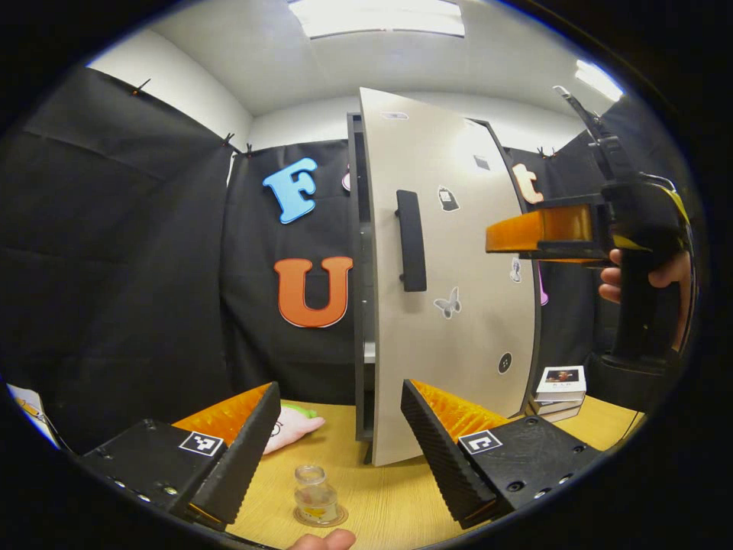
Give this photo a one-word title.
Cabinet

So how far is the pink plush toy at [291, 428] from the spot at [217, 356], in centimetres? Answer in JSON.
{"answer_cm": 49.3}

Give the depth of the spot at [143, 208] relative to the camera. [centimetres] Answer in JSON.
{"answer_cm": 50.6}

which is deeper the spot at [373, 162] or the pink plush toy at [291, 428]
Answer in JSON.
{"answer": "pink plush toy at [291, 428]"}

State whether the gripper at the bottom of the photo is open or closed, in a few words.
It is open.

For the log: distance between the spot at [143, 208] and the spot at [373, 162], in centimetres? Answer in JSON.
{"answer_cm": 73.5}

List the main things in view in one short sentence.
A cabinet with a partly open door, a small glass jar, a pink plush toy, a stack of books, colourful letters on black fabric, and grippers are in view.

